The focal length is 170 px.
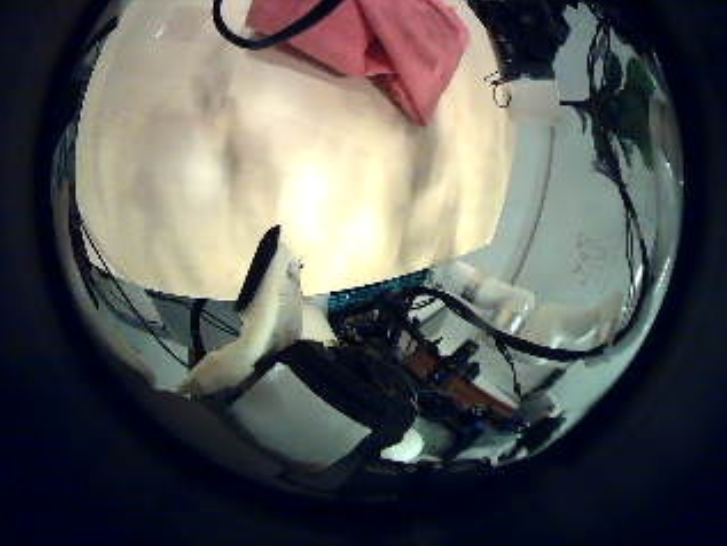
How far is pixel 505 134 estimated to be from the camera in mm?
366

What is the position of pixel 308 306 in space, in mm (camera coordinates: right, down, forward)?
(-88, 59, 301)

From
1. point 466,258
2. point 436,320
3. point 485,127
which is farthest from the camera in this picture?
point 436,320

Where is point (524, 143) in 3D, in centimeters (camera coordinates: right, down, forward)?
(104.2, -64.4, 61.0)

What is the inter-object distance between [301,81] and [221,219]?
18.5cm

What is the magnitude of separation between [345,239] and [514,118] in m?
0.754

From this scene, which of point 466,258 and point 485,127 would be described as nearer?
point 485,127

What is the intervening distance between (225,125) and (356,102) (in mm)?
162

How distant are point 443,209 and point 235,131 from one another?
1.337 feet

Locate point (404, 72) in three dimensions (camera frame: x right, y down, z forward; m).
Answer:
(0.045, -0.193, 0.089)

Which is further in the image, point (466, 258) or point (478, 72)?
point (466, 258)

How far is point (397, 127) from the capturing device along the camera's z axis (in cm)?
18.7

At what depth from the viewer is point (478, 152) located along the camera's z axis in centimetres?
32.3

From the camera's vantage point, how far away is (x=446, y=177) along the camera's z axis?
0.304m

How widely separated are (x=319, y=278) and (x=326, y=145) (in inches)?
7.87

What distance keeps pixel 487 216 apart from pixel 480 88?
443 mm

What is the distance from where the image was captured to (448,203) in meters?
0.354

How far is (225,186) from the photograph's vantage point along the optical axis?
0.468 feet

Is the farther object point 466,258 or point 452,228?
point 466,258

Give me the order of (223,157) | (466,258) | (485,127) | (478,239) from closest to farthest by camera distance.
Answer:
(223,157) → (485,127) → (478,239) → (466,258)

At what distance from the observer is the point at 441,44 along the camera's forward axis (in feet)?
0.228

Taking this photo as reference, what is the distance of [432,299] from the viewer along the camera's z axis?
63.3 cm

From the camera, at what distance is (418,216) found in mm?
323
